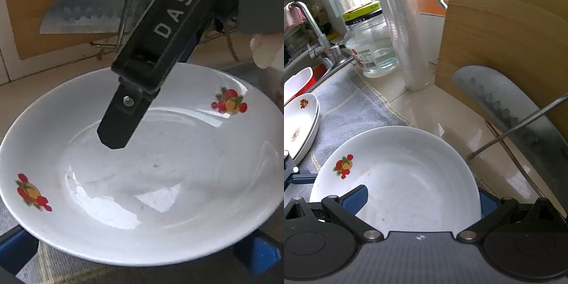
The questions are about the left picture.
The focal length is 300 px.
The plate @ [180, 179] is at a depth of 17.3 centimetres.
Pixel [272, 234] sits 15.5 centimetres from the camera.
The camera depth at pixel [61, 187] is 17.0 centimetres.
The distance separating pixel [164, 10] and pixel [80, 140] is roughly 11.8 centimetres.
The distance from the camera to pixel [151, 72] is 10.8 centimetres.
The camera depth at pixel [80, 140] is 20.1 centimetres.
distance from the plate @ [180, 179] to pixel [61, 187] is roughly 7.0 centimetres
